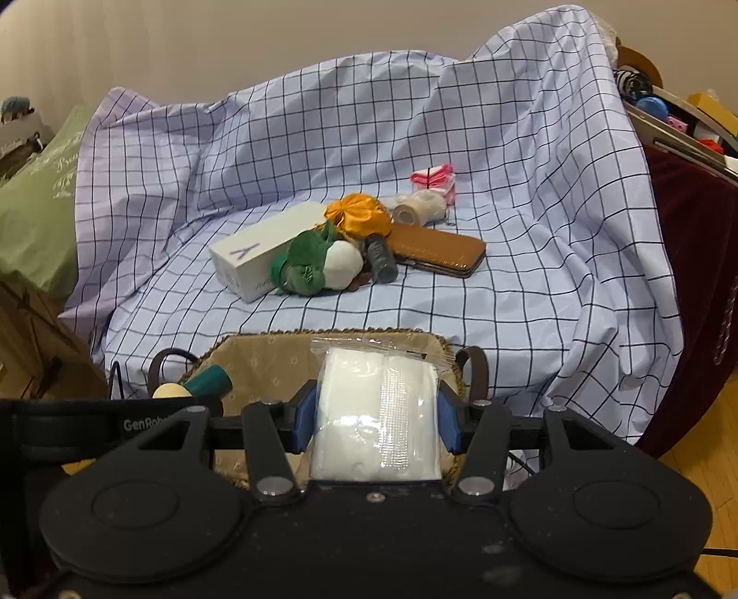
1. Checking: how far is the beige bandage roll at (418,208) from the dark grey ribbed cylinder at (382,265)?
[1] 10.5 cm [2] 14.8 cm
[2] 14.8 cm
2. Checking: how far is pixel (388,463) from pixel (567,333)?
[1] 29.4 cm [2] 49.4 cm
[1] 29.4 cm
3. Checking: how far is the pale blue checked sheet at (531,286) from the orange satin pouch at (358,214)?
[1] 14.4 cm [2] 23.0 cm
[2] 23.0 cm
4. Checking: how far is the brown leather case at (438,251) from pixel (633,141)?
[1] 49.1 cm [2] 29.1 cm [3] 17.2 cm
[2] 29.1 cm
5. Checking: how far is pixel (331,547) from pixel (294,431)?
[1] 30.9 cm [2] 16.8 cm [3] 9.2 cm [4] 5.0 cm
[4] 5.0 cm
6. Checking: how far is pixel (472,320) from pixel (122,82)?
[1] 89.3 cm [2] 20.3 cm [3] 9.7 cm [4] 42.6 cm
[1] 89.3 cm
